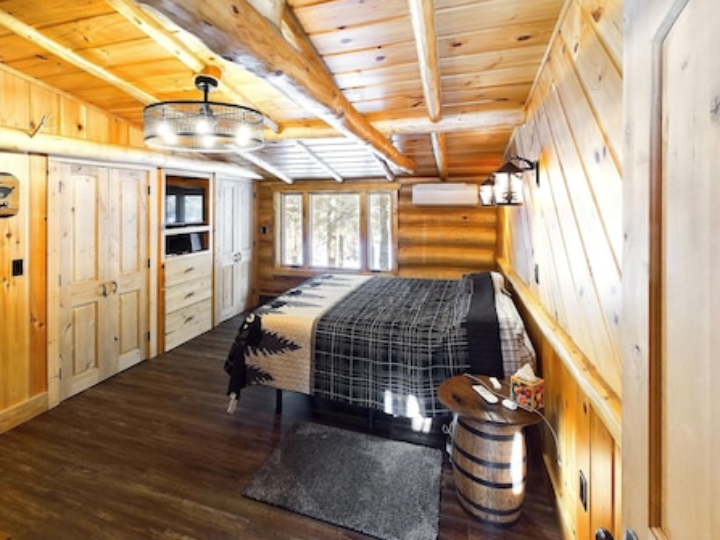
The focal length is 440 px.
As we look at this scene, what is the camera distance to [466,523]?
7.35ft

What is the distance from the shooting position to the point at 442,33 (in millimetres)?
2470

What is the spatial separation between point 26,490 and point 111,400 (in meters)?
1.18

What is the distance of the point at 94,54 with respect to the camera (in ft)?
8.94

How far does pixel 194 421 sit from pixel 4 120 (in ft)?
8.11

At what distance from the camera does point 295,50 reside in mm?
2091

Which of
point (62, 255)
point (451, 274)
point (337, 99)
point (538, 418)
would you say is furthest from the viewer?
point (451, 274)

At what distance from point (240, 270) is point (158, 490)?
13.7ft

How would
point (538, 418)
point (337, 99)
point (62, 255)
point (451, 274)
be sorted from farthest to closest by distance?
point (451, 274) > point (62, 255) > point (337, 99) > point (538, 418)

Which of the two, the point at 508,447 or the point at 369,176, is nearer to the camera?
the point at 508,447

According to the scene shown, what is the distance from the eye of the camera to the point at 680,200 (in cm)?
68

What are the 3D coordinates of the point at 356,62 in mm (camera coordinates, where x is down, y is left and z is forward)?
(-1319, 35, 2811)

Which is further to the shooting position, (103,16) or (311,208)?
(311,208)

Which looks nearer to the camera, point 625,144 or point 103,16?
point 625,144

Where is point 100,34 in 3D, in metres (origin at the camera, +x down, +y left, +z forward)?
(-1.40, 1.55, 2.49)

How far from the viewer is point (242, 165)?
18.6ft

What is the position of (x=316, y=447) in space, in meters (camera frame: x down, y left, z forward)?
(1.16, 0.30, 2.83)

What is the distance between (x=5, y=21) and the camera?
225cm

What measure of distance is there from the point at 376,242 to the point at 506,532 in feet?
14.6

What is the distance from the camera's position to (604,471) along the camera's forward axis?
5.28 feet

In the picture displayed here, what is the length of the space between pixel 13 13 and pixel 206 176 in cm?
297

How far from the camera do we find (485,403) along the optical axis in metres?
2.28

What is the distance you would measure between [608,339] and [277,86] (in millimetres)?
1772
